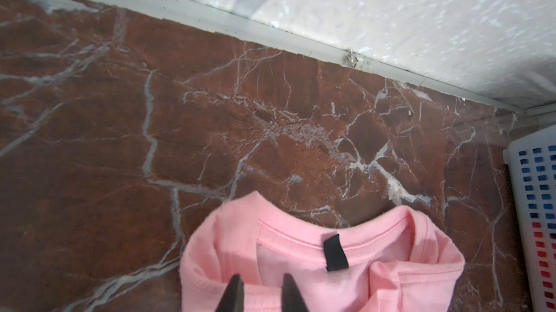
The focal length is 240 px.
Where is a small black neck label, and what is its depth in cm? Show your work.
Location: (336, 251)
Edges: (330, 237), (338, 270)
Apparent span = √((338 − 330)² + (270 − 237)²) = 34 px
True span ≈ 2.1 cm
Distance from the camera = focal length × true span / apparent span = 240 × 2.1 / 34 = 14.8 cm
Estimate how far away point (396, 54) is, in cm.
25.2
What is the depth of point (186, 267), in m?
0.111
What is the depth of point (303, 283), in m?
0.146
